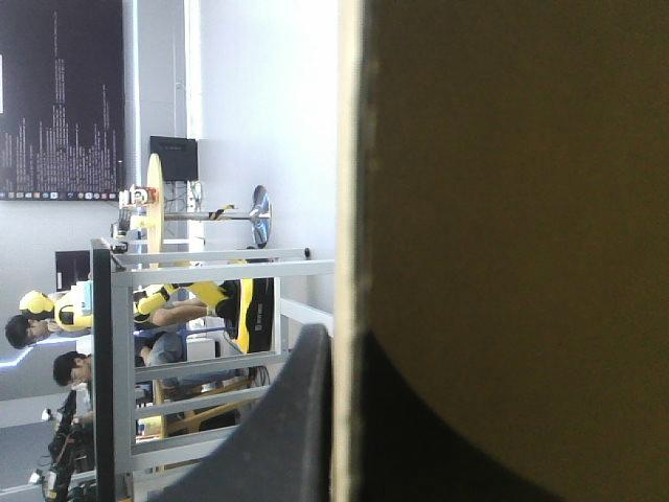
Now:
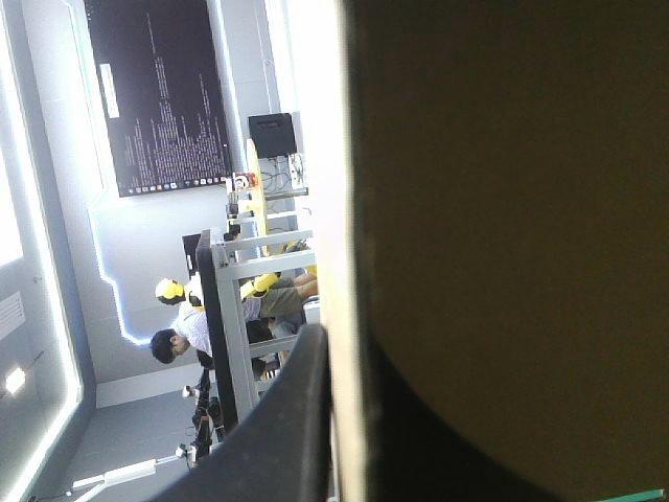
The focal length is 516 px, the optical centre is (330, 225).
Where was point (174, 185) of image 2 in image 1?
[54, 195]
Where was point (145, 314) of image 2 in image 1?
[1, 333]
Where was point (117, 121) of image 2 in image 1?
[1, 118]
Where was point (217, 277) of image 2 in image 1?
[113, 281]
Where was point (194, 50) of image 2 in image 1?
[101, 59]
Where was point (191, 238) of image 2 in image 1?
[67, 254]
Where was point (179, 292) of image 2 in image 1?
[48, 307]
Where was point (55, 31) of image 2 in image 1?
out of view
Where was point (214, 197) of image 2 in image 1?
[100, 213]
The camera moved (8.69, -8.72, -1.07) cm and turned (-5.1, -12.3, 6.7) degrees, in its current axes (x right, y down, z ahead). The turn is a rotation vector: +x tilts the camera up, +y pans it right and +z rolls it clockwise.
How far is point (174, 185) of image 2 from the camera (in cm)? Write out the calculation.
In image 1: (54, 195)
Lens distortion: small
With the camera's turn undone = (54, 195) rotated by (5.1, 12.3, -6.7) degrees = (178, 177)
Shift in y = 177 - 185 = -8 px, too small to triangulate
Depth ≈ 576.6 cm
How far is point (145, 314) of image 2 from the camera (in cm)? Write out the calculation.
In image 1: (1, 333)
Lens distortion: small
With the camera's turn undone = (1, 333) rotated by (5.1, 12.3, -6.7) degrees = (154, 305)
Shift in x = 154 - 145 = 9 px, too small to triangulate
Depth ≈ 577.8 cm
